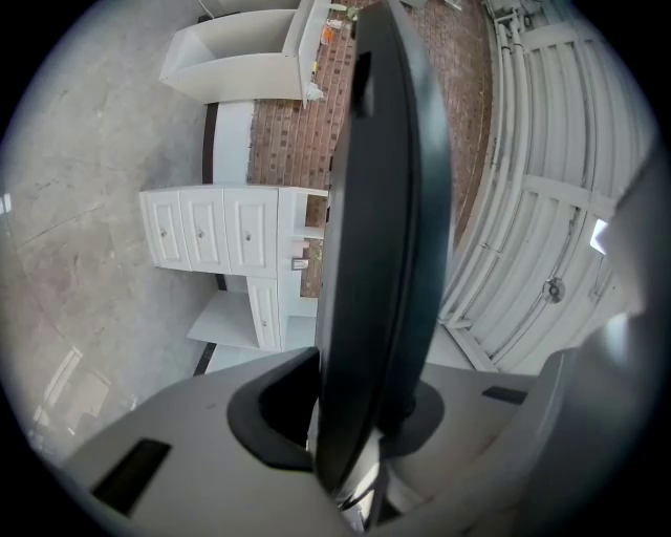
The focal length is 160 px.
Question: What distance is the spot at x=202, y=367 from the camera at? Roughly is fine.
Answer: It's about 102 centimetres away.

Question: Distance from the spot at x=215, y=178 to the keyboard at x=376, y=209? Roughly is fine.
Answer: The distance is about 137 centimetres.

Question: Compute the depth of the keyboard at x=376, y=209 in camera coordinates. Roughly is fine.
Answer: That's 5 centimetres.

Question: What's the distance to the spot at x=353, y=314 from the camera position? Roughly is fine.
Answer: 6 centimetres from the camera.

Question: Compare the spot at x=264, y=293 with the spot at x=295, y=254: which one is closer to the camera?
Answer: That would be the spot at x=264, y=293.

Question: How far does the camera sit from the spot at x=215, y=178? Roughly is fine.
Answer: About 91 centimetres.

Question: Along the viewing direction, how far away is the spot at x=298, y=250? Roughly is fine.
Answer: Maybe 122 centimetres.

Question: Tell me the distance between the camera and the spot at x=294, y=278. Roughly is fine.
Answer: 134 centimetres from the camera.

